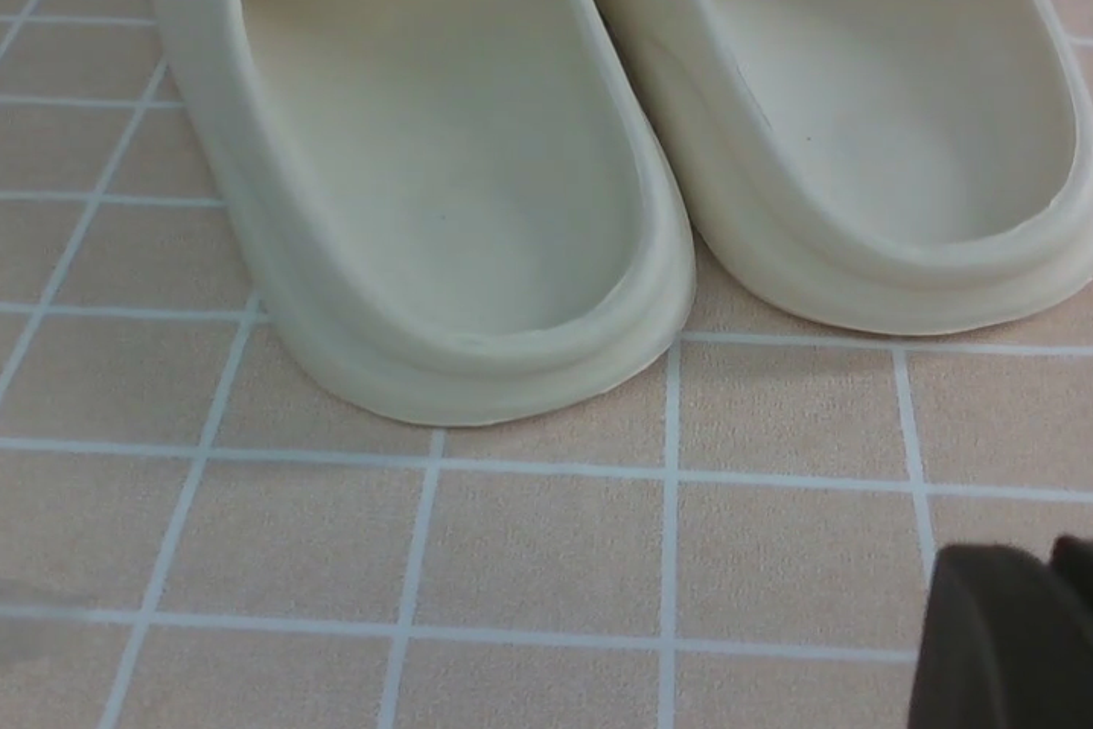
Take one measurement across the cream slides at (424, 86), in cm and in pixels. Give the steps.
Actual span ≈ 9.5 cm
Edge pixels: (209, 163), (602, 24)
Apparent span = √((602 − 209)² + (163 − 24)²) = 417 px
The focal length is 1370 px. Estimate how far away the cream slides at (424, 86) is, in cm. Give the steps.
Distance = focal length × actual span ÷ apparent span = 1370 × 9.5 ÷ 417 = 31.2 cm
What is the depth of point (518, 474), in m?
0.276
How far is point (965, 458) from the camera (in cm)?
27.4
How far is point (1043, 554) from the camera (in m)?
0.258
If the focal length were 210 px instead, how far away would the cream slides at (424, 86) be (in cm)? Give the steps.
Distance = focal length × actual span ÷ apparent span = 210 × 9.5 ÷ 417 = 4.8 cm
